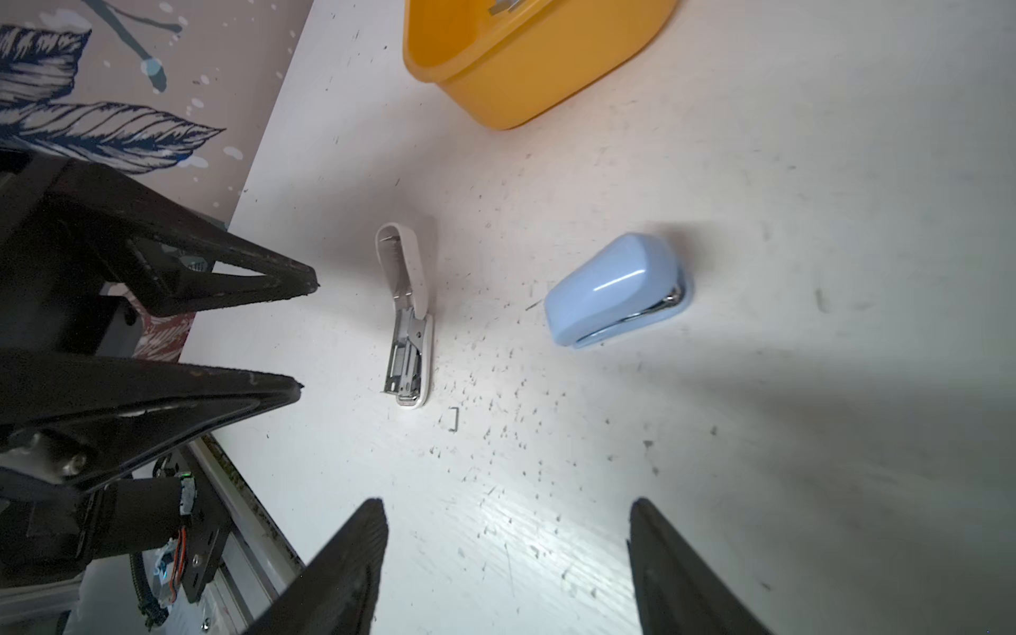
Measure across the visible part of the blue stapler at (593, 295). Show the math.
Physical span ≈ 5.6 cm
Endpoints: (546, 312), (680, 264)
Span in the image = √((680 - 546)² + (312 - 264)²) = 142 px
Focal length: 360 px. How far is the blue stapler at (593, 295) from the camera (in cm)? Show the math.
Depth = focal length × physical span / span in the image = 360 × 5.6 / 142 = 14.2 cm
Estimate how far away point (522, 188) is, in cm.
22.5
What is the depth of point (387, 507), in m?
0.225
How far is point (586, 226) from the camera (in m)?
0.192
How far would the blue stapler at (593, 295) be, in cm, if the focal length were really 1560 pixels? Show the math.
Depth = focal length × physical span / span in the image = 1560 × 5.6 / 142 = 61.5 cm
